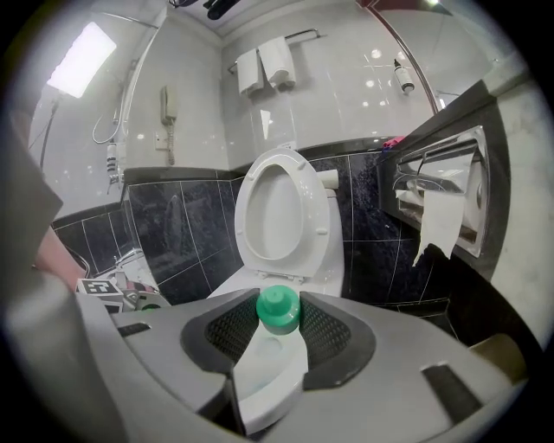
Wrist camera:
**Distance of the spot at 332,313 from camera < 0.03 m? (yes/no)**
no

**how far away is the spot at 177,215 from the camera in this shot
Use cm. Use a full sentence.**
The camera sees the spot at 177,215 at a depth of 48.7 cm.

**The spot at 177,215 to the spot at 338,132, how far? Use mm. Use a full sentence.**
The segment joining the spot at 177,215 and the spot at 338,132 has a length of 805 mm.

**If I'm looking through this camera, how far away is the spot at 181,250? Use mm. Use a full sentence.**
In this image, the depth of the spot at 181,250 is roughly 496 mm.

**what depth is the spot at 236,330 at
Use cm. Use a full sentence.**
The spot at 236,330 appears at a camera distance of 7.2 cm.

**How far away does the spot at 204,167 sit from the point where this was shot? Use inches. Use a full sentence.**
The z-distance from the camera to the spot at 204,167 is 24.2 in.

